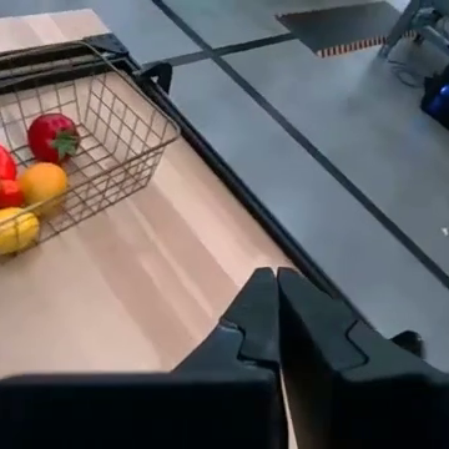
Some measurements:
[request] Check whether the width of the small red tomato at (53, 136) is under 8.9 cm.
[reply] yes
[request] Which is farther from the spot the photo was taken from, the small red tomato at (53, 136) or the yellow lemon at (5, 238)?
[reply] That would be the small red tomato.
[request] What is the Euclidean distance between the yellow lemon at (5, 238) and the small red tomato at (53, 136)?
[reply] They're about 16.0 cm apart.
